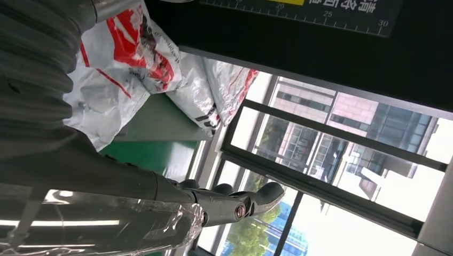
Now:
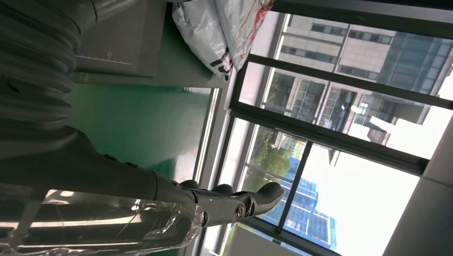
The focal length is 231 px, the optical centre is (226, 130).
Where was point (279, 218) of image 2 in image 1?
out of view
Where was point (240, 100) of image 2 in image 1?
[232, 143]
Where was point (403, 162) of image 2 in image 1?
[396, 219]
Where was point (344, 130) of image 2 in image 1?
[335, 180]
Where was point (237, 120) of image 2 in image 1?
[228, 163]
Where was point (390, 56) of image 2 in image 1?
[379, 110]
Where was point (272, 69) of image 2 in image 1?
[267, 114]
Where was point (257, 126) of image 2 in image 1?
[248, 170]
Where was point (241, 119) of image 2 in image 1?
[232, 163]
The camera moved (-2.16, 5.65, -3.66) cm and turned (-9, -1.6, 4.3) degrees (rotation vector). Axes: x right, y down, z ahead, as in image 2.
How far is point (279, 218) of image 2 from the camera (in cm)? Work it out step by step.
Same point in image 1: out of view, so can't triangulate
Depth ≈ 263.1 cm
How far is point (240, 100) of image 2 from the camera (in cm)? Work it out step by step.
Same point in image 1: (232, 143)
Lens distortion: small
Without the rotation = (232, 143) rotated by (9, 1.6, -4.3) degrees = (238, 106)
Shift in y = 106 − 100 = 6 px, too small to triangulate
Depth ≈ 259.2 cm
